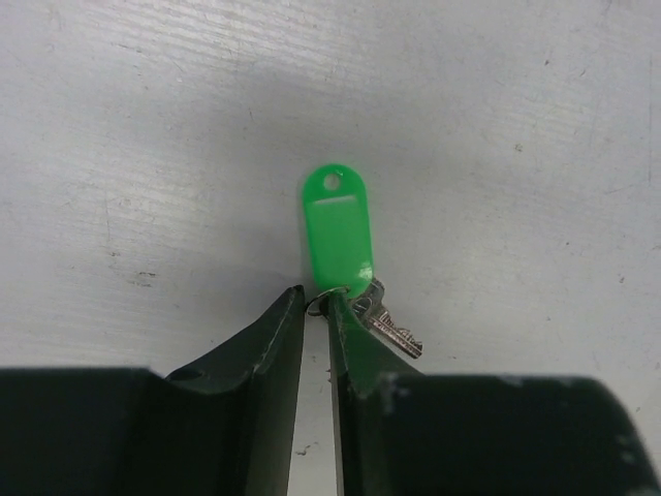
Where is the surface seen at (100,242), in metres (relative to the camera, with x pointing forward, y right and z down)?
(0.135, -0.076, -0.003)

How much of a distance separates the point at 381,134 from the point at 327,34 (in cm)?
3.5

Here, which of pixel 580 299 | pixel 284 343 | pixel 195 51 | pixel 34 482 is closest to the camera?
pixel 34 482

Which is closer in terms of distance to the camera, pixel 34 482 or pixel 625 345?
pixel 34 482

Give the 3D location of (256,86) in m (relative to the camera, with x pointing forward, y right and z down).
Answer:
(0.126, -0.022, -0.052)

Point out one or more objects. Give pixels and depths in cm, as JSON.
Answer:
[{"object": "green-headed key", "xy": [337, 227], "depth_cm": 14.2}]

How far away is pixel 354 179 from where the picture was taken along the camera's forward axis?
0.454ft

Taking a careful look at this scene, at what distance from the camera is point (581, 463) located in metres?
0.030

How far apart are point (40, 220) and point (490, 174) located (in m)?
0.155

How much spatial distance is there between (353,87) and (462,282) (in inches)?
3.41

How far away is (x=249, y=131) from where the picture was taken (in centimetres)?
13.0

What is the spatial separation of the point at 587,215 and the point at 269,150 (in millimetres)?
128

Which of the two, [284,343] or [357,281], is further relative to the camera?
[357,281]

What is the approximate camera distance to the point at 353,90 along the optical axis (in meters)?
0.131

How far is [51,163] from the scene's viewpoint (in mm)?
124

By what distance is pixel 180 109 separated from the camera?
0.408 ft

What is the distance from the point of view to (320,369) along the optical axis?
6.62 inches

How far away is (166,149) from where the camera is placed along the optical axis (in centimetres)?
12.8
